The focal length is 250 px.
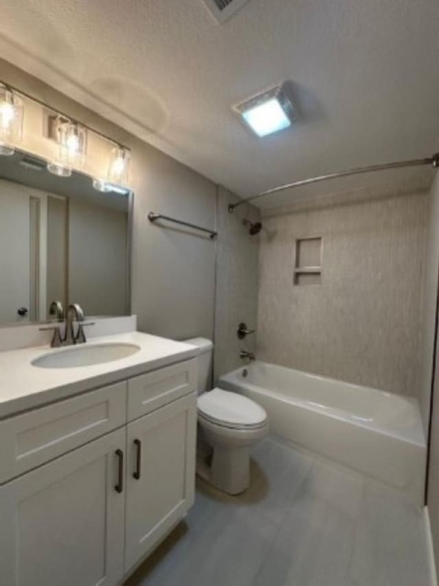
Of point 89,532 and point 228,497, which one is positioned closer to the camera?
point 89,532

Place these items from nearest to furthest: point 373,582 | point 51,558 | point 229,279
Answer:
point 51,558, point 373,582, point 229,279

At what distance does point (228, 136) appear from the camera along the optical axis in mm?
1465

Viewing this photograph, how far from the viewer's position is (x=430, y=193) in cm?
185

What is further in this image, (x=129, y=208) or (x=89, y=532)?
(x=129, y=208)

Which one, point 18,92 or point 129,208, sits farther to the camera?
point 129,208

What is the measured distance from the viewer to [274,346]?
265 centimetres

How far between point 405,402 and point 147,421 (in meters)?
2.00

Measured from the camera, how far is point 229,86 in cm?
110

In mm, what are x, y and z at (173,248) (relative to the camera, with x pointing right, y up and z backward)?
(-325, 313, -1777)

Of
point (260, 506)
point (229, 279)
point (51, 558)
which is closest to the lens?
point (51, 558)

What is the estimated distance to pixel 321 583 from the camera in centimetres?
102

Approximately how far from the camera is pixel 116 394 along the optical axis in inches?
33.8

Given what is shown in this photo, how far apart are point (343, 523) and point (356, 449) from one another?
458mm

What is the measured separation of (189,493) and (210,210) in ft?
6.07

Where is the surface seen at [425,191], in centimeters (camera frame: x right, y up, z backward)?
(156, 77, -192)

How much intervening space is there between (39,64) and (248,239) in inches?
74.3

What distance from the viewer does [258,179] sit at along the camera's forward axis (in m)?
2.04

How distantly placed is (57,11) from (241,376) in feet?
8.00

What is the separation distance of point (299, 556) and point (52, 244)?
5.97 ft

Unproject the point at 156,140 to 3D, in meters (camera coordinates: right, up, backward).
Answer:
(-0.39, 0.93, -1.54)

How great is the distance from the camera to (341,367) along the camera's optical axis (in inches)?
88.9

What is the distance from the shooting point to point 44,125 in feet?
3.76
